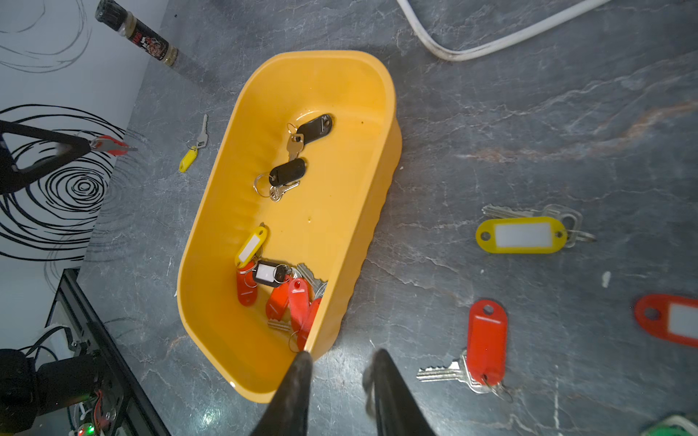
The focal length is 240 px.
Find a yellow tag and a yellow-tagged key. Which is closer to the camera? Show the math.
Yellow tag: pixel (192, 153), depth ≈ 37.7 cm
Yellow-tagged key: pixel (536, 235), depth ≈ 15.6 cm
Comparison: 15.6 < 37.7
Closer: yellow-tagged key
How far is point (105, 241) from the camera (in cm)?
48.1
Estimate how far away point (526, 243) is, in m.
0.158
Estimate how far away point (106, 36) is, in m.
0.515
